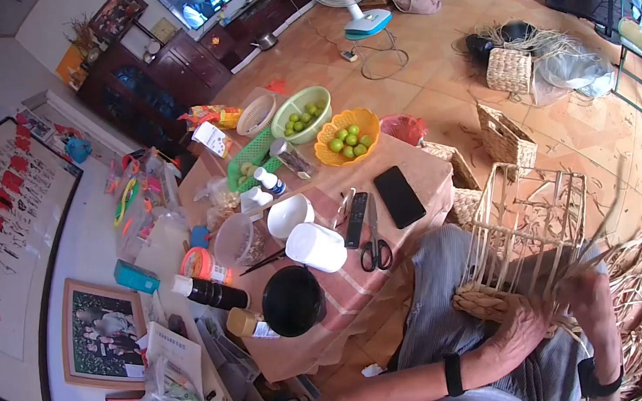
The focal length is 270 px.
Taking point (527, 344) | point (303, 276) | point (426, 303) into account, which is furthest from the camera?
point (303, 276)

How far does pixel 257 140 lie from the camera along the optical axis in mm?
975

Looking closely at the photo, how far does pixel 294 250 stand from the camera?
56.9cm

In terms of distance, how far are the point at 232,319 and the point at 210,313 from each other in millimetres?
421

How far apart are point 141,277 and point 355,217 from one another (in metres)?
0.807

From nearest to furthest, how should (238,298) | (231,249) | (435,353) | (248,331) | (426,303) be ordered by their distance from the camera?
1. (435,353)
2. (426,303)
3. (248,331)
4. (238,298)
5. (231,249)

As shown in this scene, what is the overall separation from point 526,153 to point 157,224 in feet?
4.967

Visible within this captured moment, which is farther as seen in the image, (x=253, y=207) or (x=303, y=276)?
(x=253, y=207)

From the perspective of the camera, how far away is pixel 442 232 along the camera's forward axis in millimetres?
516

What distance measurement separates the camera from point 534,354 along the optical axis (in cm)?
30.1

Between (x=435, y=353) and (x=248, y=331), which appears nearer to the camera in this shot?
(x=435, y=353)

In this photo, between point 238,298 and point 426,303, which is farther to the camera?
point 238,298

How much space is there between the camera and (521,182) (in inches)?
32.43

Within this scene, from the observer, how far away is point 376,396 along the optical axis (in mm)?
297

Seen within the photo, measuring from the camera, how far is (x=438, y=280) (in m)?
0.463

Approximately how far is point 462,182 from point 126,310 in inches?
58.06

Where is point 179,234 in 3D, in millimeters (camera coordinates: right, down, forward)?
(-601, 144, 1015)

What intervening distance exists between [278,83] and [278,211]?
151.2 cm

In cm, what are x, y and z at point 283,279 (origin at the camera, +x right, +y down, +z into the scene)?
(-9.2, 19.1, 62.8)

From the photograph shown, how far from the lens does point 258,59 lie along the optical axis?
272.7 cm

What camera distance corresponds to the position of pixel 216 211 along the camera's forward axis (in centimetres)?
91.5

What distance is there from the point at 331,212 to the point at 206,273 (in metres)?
0.414

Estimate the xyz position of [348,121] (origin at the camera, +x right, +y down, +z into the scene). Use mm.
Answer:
(84, -241, 786)
